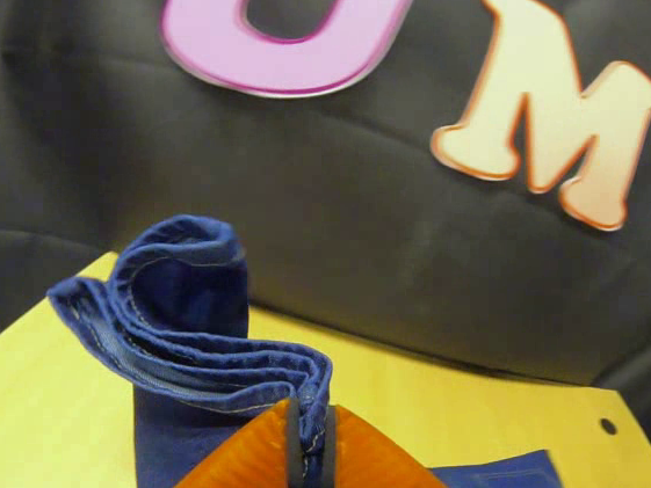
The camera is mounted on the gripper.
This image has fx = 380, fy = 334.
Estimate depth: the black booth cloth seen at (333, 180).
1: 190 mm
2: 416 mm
2
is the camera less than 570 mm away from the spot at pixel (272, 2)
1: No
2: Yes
2
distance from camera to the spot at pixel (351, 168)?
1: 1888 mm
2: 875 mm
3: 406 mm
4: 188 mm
3
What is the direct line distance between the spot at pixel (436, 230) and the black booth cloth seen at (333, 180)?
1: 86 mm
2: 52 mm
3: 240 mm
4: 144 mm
4
